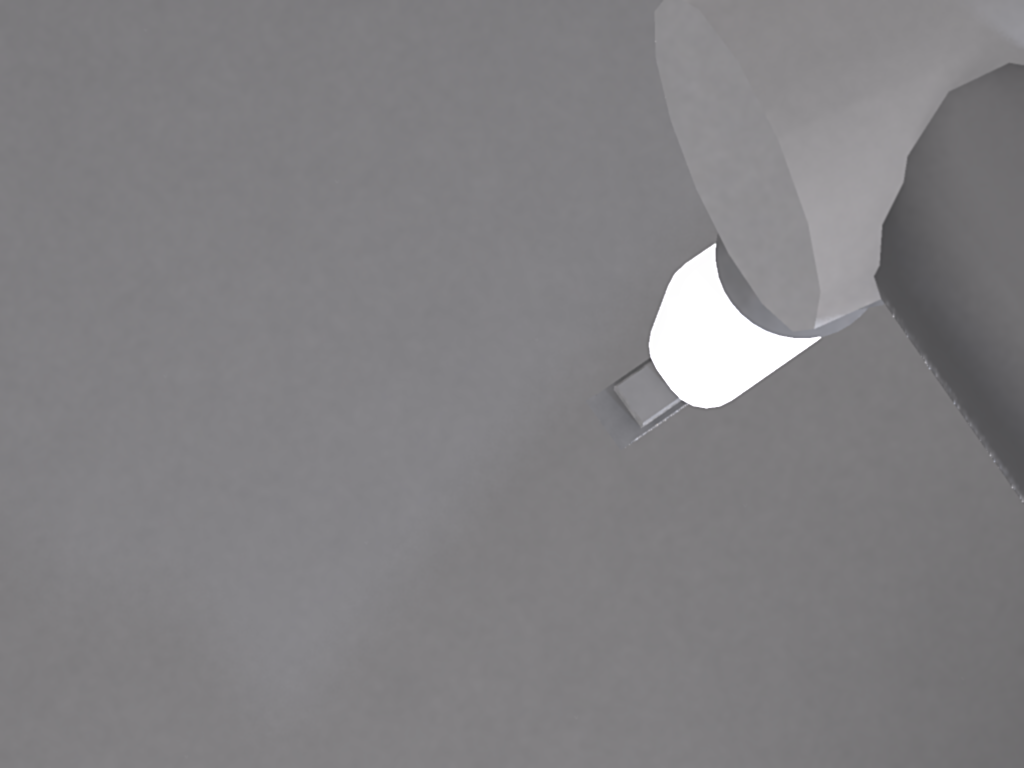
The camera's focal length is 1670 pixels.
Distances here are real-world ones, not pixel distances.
Based on this photo, what's the distance between the spot at pixel <401, 297> and the spot at pixel <521, 34>? No need to be exact.
0.3 metres
Which is more close to camera, the spot at pixel <401, 297> or the spot at pixel <987, 42>?
the spot at pixel <987, 42>
How far does the spot at pixel <281, 227> lie from the point of view of this shot? No need to be exact.
1.5 metres
How far is the spot at pixel <876, 319> located from the spot at pixel <226, 14>? No need to be exact.
0.7 metres
Distance of the spot at pixel <521, 34> from the lens? No need to be exact.
1.5 metres
From the camera, how far is the spot at pixel <876, 319>? No need to be exact.
1.5 metres
Is the spot at pixel <650, 31> in excess of 0.8 metres from the lens? True or false?
true
How far does the camera sit from the spot at pixel <226, 14>? No need to be exact.
1.5 metres
